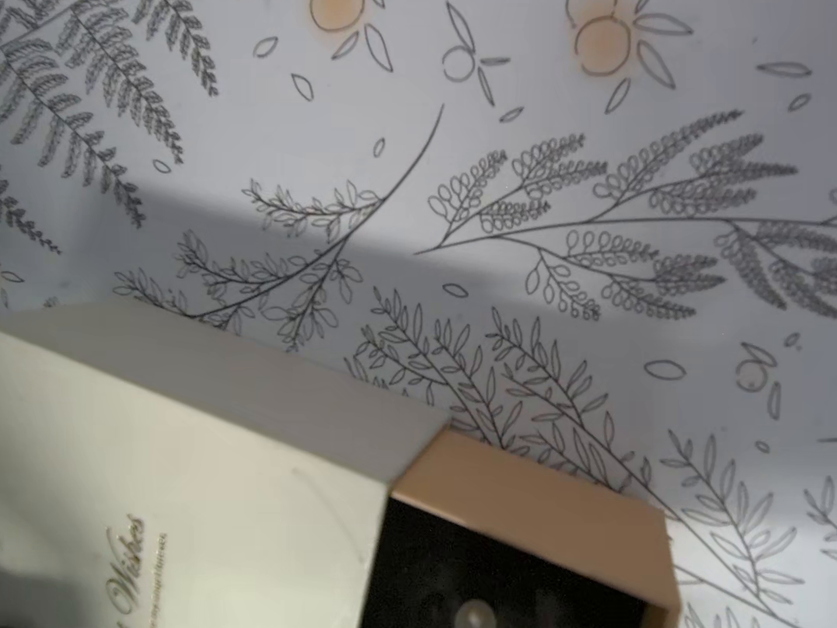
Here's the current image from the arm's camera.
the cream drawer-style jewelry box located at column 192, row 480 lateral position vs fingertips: 0.056 m left
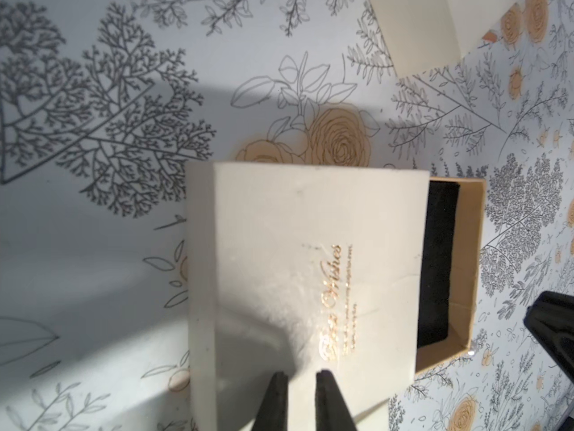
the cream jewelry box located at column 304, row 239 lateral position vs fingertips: 0.003 m right
